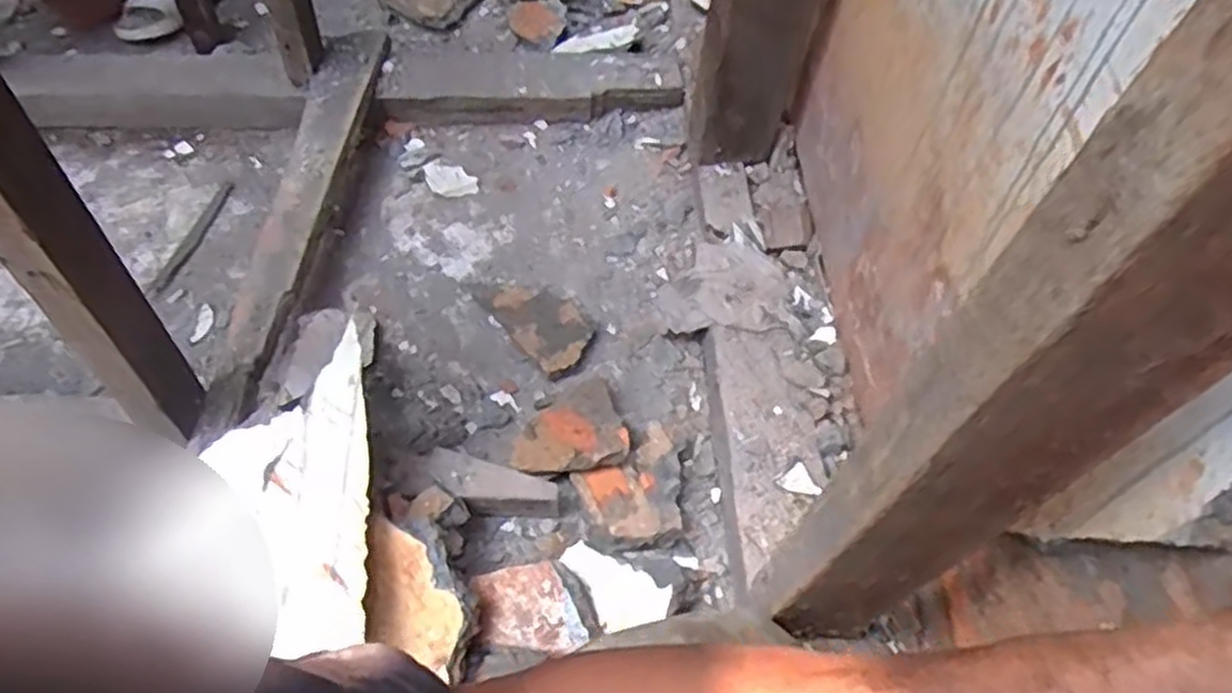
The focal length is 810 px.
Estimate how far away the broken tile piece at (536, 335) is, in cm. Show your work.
Opposite edges: (479, 285), (568, 373)
Actual size ≈ 17.2 cm
Size in the image = √((568 - 479)² + (373 - 285)²) = 125 px
Distance = focal length · actual size / size in the image = 810 · 17.2 / 125 = 111.5 cm
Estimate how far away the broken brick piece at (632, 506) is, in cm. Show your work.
Opposite edges: (582, 506), (678, 507)
Actual size ≈ 11.3 cm
Size in the image = √((678 - 582)² + (507 - 506)²) = 96 px
Distance = focal length · actual size / size in the image = 810 · 11.3 / 96 = 95.3 cm
